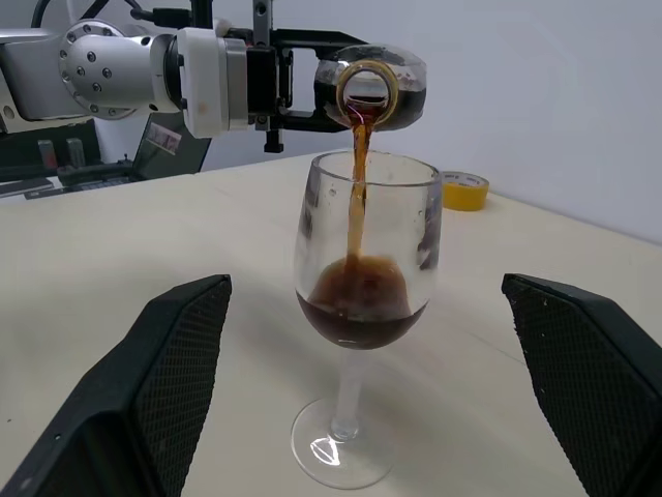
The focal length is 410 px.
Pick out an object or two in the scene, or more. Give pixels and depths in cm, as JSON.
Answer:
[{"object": "yellow tape roll", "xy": [461, 191], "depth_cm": 60.8}]

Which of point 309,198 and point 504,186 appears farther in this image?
point 504,186

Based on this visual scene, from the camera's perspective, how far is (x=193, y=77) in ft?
0.69

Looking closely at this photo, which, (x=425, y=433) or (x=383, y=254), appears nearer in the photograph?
(x=383, y=254)

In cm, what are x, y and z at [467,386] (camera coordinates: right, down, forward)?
(10.6, 10.4, 30.6)

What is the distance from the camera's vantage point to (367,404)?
0.28 meters

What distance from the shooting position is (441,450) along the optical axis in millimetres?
255

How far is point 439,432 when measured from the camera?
268 mm

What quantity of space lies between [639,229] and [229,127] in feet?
1.97

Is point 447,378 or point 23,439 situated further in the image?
point 447,378

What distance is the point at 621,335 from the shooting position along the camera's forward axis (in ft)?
0.22

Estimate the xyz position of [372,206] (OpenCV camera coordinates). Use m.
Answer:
(0.020, -0.018, 0.173)

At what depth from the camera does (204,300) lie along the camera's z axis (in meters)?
0.08

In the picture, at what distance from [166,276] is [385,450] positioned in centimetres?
27.2

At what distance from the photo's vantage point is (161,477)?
63 mm

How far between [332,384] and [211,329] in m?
0.23

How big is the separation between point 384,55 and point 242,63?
75 mm

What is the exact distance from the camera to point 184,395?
7.2 centimetres
